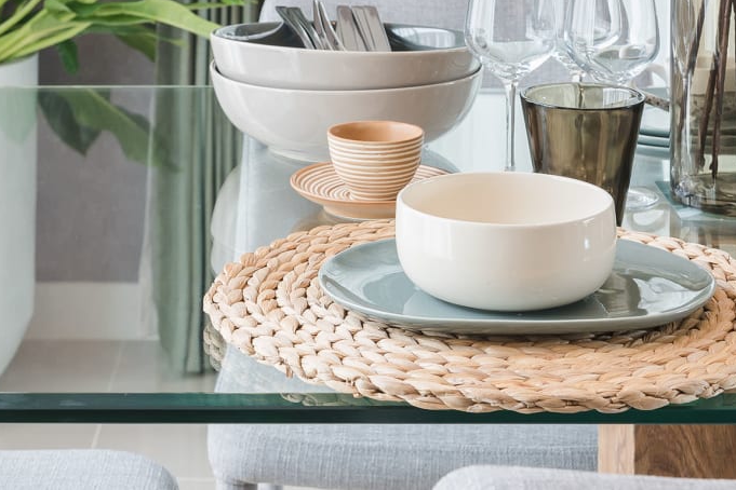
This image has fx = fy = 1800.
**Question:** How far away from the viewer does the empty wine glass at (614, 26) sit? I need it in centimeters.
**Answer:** The estimated depth of the empty wine glass at (614, 26) from the camera is 144 cm.

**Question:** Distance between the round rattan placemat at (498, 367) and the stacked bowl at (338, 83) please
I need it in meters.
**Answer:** As the crow flies, the round rattan placemat at (498, 367) to the stacked bowl at (338, 83) is 0.49 m.

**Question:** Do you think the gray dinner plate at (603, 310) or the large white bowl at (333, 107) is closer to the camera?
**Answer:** Comparing how far the gray dinner plate at (603, 310) and the large white bowl at (333, 107) are from the camera, the nearer is the gray dinner plate.

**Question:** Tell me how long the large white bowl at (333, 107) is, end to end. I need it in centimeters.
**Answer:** The span of the large white bowl at (333, 107) along its longest direction is 22 cm.

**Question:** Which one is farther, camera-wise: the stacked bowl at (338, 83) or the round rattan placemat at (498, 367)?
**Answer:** As for the stacked bowl at (338, 83) and the round rattan placemat at (498, 367), the farther away is the stacked bowl.

